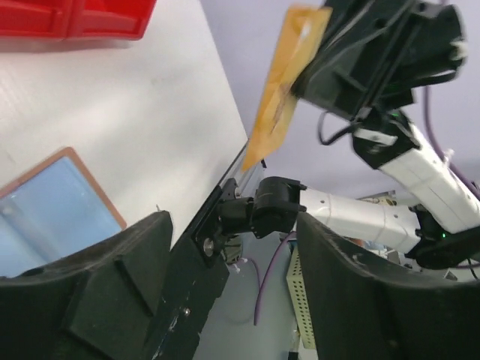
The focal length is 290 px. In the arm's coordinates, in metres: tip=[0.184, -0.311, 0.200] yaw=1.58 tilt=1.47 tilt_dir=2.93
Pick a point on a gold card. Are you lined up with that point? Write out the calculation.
Gold card: pixel (305, 22)
Going straight down, the gripper lands at: (15, 245)
Error right in the picture ≈ -0.021 m, after correcting for the viewing angle (in raw pixels, the point is right of the landing spot)
Error up in the picture ≈ 0.092 m
Picture right, in the arm's axes = (cos(yaw), sin(yaw)) = (cos(1.58), sin(1.58)) = (-0.009, 1.000)
Picture up, in the arm's axes = (-sin(yaw), cos(yaw)) = (-1.000, -0.009)
Move = error right · picture right + error up · picture up = -0.021 · (-0.009, 1.000) + 0.092 · (-1.000, -0.009) = (-0.092, -0.022) m
Target = tip + move = (0.184, -0.311) + (-0.092, -0.022) = (0.092, -0.333) m
Length of the move = √((-0.092)² + (-0.022)²) = 0.095 m
Lined up (within 0.02 m)? 0.095 ≥ 0.02, so no
